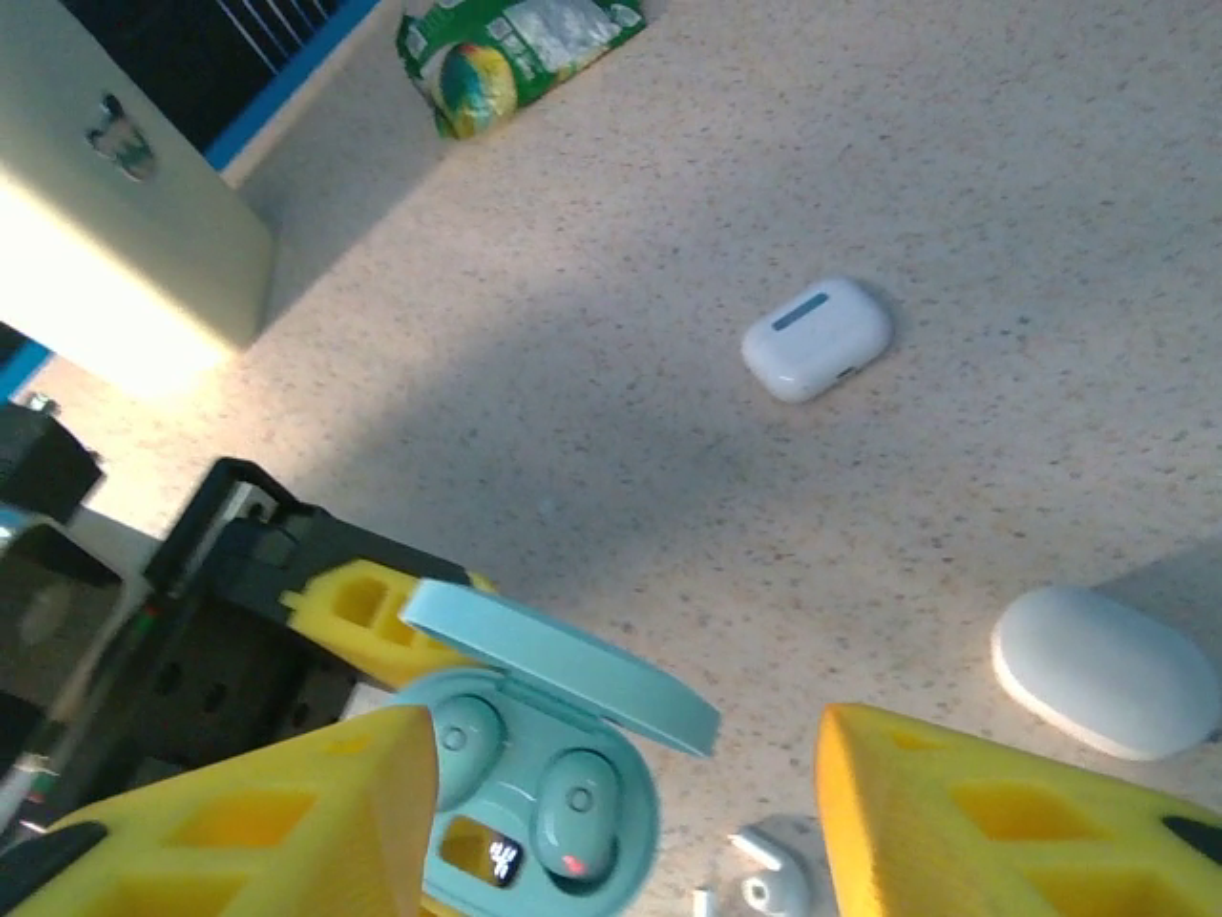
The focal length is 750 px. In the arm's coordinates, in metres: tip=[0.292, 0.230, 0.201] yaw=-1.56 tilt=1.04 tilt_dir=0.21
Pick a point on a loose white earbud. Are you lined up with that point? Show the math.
Loose white earbud: pixel (764, 883)
Where the gripper would land, going straight down: (683, 778)
Offset right in the image ≈ -0.012 m, after correcting for the viewing angle (in raw pixels, the point is right of the landing spot)
Offset up in the image ≈ -0.010 m
Image right, in the arm's axes = (cos(yaw), sin(yaw)) = (cos(-1.56), sin(-1.56)) = (0.011, -1.000)
Image up, in the arm's axes = (-sin(yaw), cos(yaw)) = (1.000, 0.011)
Move = offset right * image right + offset up * image up = -0.012 * (0.011, -1.000) + (-0.010) * (1.000, 0.011) = (-0.010, 0.012) m
New position = tip + move = (0.292, 0.230) + (-0.010, 0.012) = (0.282, 0.242) m
Length of the move = sqrt((-0.010)^2 + 0.012^2) = 0.016 m
Lined up (within 0.02 m)? 0.016 < 0.02, so yes
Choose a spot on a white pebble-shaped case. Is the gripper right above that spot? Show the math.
White pebble-shaped case: pixel (1108, 669)
Where the gripper would land, going straight down: (683, 778)
Offset right in the image ≈ 0.097 m
Offset up in the image ≈ 0.043 m
Image right, in the arm's axes = (cos(yaw), sin(yaw)) = (cos(-1.56), sin(-1.56)) = (0.011, -1.000)
Image up, in the arm's axes = (-sin(yaw), cos(yaw)) = (1.000, 0.011)
Move = offset right * image right + offset up * image up = 0.097 * (0.011, -1.000) + 0.043 * (1.000, 0.011) = (0.044, -0.097) m
New position = tip + move = (0.292, 0.230) + (0.044, -0.097) = (0.336, 0.133) m
Length of the move = sqrt(0.044^2 + (-0.097)^2) = 0.107 m
Lined up (within 0.02 m)? 0.107 >= 0.02, so no
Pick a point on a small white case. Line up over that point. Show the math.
Small white case: pixel (818, 341)
Where the gripper would land, going straight down: (683, 778)
Offset right in the image ≈ 0.034 m
Offset up in the image ≈ 0.189 m
Image right, in the arm's axes = (cos(yaw), sin(yaw)) = (cos(-1.56), sin(-1.56)) = (0.011, -1.000)
Image up, in the arm's axes = (-sin(yaw), cos(yaw)) = (1.000, 0.011)
Move = offset right * image right + offset up * image up = 0.034 * (0.011, -1.000) + 0.189 * (1.000, 0.011) = (0.189, -0.032) m
New position = tip + move = (0.292, 0.230) + (0.189, -0.032) = (0.481, 0.198) m
Length of the move = sqrt(0.189^2 + (-0.032)^2) = 0.192 m
Already lined up (within 0.02 m)? 0.192 >= 0.02, so no
